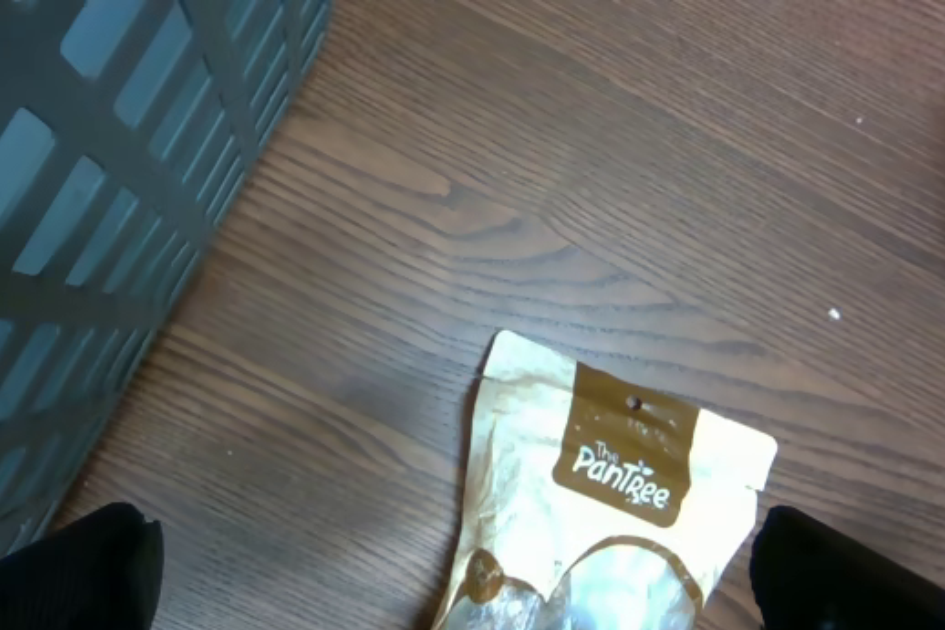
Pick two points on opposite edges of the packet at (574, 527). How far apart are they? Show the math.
Real size ≈ 13.2 cm
Edge pixels: (466, 493), (720, 574)
Size in the image = sqrt((720 - 466)^2 + (574 - 493)^2) = 267 px
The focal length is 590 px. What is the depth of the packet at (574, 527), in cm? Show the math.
Distance from the camera = focal length * real size / size in the image = 590 * 13.2 / 267 = 29.2 cm
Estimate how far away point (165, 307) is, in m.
0.251
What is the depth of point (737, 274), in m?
0.314
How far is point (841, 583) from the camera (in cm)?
7.2
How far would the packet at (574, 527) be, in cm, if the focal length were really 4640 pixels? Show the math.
Distance from the camera = focal length * real size / size in the image = 4640 * 13.2 / 267 = 229.4 cm
